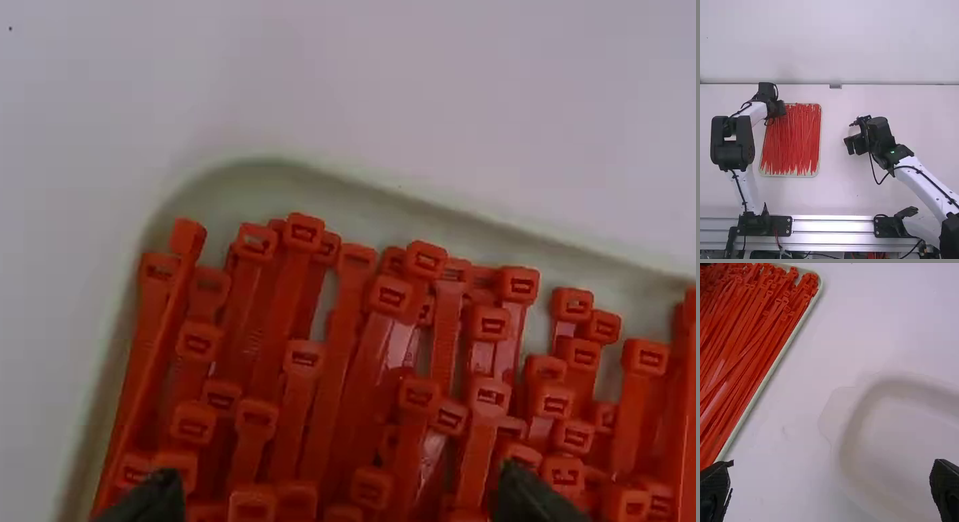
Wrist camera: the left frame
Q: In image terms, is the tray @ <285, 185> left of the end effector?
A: yes
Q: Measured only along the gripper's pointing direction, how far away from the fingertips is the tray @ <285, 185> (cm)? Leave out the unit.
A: 5.8
